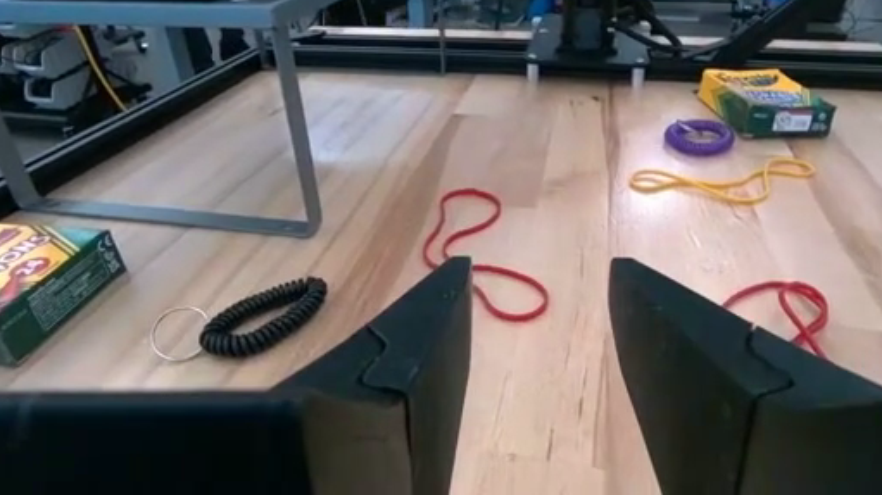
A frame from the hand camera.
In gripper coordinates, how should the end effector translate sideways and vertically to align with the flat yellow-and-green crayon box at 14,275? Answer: The sideways and vertical offset from the gripper's axis to the flat yellow-and-green crayon box at 14,275 is 9.3 in to the left and 2.8 in down.
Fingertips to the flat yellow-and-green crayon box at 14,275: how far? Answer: The gap between the jaw tips and the flat yellow-and-green crayon box at 14,275 is about 11.1 in.
